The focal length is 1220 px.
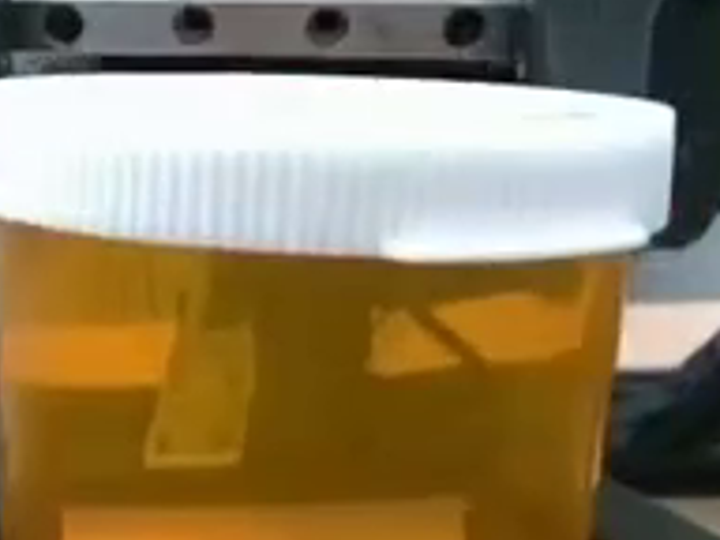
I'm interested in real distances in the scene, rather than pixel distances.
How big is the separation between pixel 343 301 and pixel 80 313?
0.016 meters

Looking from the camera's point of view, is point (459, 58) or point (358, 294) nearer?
point (358, 294)

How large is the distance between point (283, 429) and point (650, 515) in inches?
1.28

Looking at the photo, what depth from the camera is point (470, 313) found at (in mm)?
73

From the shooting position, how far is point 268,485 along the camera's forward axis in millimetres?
73

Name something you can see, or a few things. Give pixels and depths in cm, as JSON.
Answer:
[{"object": "orange medicine bottle", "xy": [301, 511], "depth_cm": 7.3}]

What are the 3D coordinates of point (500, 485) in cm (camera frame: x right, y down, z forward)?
(0.8, 1.3, 7.8)

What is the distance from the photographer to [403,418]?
73 millimetres

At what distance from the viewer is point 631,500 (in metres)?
0.095

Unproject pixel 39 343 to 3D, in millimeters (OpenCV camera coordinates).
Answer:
(-20, 5, 75)

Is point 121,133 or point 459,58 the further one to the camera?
point 459,58

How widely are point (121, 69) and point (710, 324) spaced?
20.23 inches

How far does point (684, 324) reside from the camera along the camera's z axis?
65.1 cm

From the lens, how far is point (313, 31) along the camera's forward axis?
0.183m

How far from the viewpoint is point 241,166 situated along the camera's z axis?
0.067 m

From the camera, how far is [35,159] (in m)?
0.071
